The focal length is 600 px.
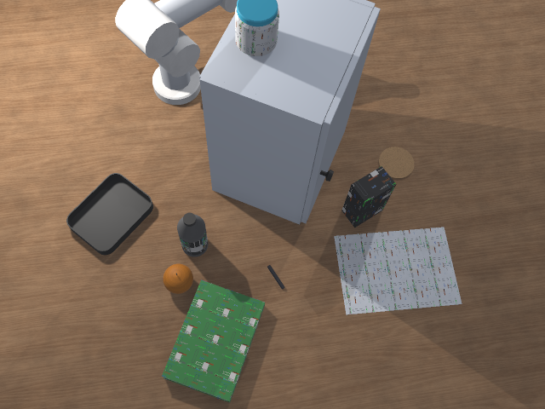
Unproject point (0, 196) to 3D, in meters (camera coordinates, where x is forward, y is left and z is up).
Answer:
(1.588, 0.716, 0.021)

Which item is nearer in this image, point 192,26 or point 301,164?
point 301,164

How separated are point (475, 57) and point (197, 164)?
0.912 metres

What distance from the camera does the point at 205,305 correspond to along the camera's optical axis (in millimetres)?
1459

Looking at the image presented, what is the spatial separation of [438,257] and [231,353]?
591mm

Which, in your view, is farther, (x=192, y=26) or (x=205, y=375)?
(x=192, y=26)

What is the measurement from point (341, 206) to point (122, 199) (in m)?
0.582

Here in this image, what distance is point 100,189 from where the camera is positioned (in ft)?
5.234

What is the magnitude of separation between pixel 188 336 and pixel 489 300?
0.758 m

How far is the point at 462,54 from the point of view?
1844mm

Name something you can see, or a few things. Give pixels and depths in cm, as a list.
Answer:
- coaster [397, 162]: 167.6 cm

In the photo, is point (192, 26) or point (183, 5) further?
point (192, 26)

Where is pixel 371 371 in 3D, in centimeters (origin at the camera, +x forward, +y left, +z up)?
(144.5, -23.8, -39.9)

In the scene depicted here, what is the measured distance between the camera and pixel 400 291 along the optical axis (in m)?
1.528

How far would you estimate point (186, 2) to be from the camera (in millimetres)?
1507

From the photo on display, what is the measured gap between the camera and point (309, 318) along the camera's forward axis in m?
1.491

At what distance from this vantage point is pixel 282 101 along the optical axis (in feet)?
3.787

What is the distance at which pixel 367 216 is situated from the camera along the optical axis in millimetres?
1566
